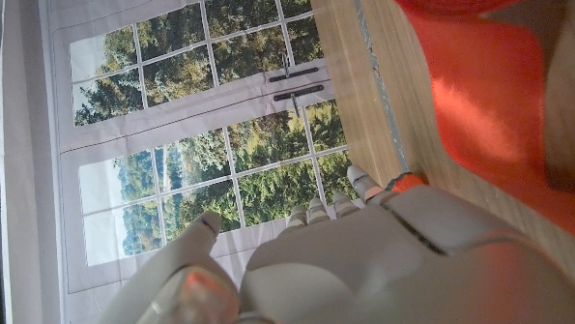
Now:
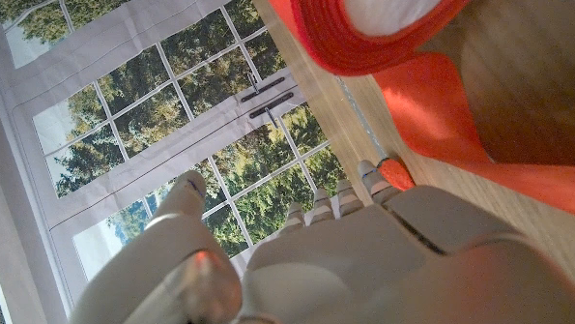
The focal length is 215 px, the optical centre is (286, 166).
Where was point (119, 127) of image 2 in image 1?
[146, 74]
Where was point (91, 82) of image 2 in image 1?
[130, 24]
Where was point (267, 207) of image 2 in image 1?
[268, 194]
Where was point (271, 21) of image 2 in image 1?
[320, 6]
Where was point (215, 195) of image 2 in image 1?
[221, 167]
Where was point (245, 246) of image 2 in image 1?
[238, 225]
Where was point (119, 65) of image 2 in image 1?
[160, 14]
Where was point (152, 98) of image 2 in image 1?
[183, 54]
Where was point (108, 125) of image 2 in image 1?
[137, 69]
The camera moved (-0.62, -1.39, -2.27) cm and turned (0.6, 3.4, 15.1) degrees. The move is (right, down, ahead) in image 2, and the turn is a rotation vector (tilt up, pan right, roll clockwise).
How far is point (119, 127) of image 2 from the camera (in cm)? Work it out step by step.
Match in image 1: (146, 74)
Lens distortion: small, but non-square pixels can throw off triangulation
Depth ~ 57.4 cm
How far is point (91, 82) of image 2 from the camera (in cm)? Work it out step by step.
Match in image 1: (130, 24)
Lens distortion: small, but non-square pixels can throw off triangulation
Depth ~ 59.3 cm
